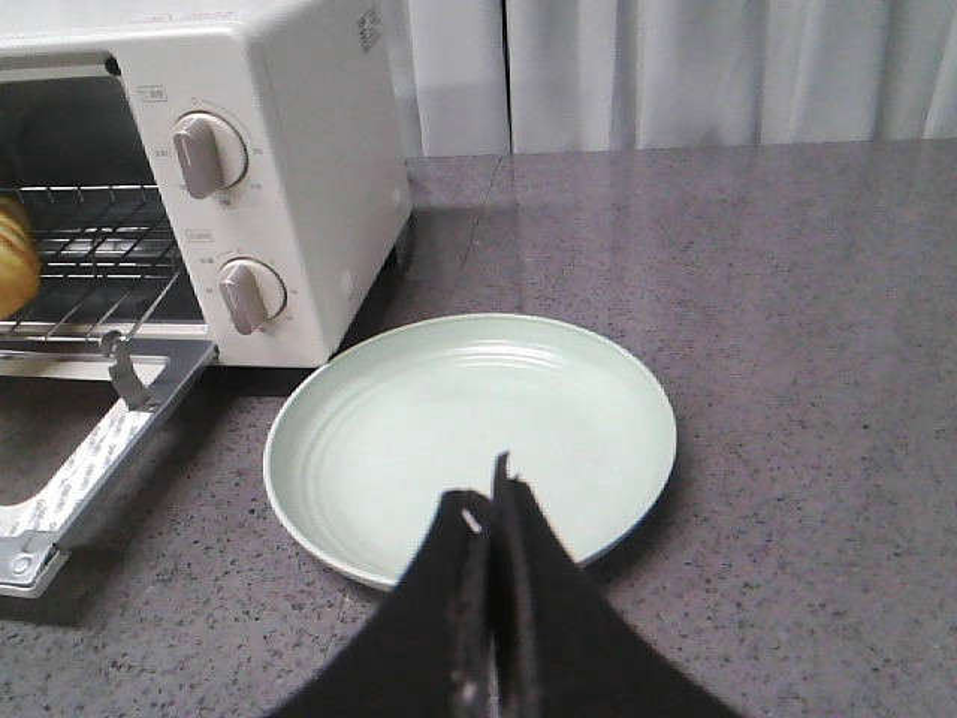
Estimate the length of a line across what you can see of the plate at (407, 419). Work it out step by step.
Physical size ≈ 19.2 cm
Edge pixels: (265, 472), (673, 419)
Size in pixels = sqrt((673 - 265)^2 + (472 - 419)^2) = 411 px
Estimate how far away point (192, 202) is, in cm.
35.9
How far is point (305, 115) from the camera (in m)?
0.370
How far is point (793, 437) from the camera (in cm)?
36.9
